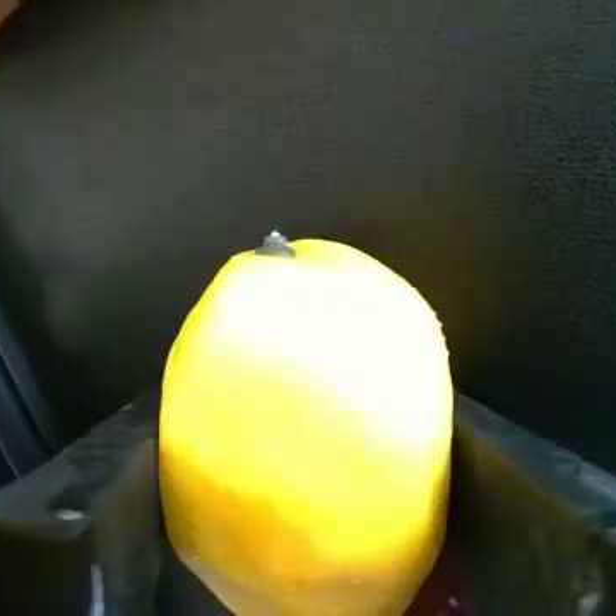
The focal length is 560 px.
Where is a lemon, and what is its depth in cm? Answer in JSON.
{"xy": [308, 420], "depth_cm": 7.7}
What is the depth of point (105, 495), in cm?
6.4
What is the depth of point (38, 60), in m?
0.124
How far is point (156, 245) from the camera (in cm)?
12.7
